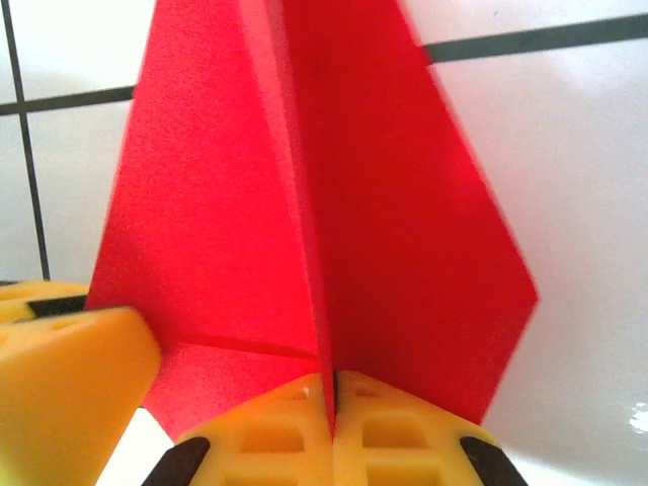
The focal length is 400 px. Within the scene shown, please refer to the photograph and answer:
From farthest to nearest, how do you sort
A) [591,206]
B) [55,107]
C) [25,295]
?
[55,107] → [25,295] → [591,206]

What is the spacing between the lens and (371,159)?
0.086 metres

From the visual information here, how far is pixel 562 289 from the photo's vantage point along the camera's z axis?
8.1 centimetres

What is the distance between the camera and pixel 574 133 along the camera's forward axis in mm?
75

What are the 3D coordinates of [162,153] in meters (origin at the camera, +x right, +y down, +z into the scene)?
(-0.042, -0.024, 0.104)

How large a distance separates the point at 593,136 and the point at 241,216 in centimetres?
7.7

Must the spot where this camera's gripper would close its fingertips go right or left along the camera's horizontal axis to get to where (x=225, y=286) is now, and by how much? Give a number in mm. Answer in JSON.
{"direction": "left", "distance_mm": 29}

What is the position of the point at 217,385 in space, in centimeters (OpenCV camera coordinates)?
(-3.1, 4.1, 11.7)

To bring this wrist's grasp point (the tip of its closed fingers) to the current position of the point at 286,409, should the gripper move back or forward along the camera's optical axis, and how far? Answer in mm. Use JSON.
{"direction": "back", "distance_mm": 21}

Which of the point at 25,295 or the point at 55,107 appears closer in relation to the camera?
the point at 25,295

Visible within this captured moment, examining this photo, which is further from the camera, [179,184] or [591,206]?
[179,184]

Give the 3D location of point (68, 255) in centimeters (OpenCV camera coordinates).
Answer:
(-8.9, 0.3, 13.8)

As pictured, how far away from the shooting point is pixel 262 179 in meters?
0.097

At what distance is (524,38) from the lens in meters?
0.076

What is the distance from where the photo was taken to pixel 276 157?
0.308 ft

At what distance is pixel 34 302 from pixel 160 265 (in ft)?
0.099

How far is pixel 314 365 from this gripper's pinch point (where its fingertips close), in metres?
0.013

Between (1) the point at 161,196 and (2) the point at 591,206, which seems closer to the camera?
(2) the point at 591,206

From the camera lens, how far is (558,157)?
77mm

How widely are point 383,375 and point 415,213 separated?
38mm

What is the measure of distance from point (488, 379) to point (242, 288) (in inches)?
2.50

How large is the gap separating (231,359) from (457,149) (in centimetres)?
8.1

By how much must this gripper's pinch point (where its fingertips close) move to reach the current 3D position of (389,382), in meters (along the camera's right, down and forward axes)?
(0.013, -0.003, 0.000)

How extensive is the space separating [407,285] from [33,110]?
0.135 metres

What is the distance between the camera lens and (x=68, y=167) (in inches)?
5.14

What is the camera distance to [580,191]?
0.077 meters

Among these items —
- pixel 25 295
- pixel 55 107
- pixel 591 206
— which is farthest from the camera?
pixel 55 107
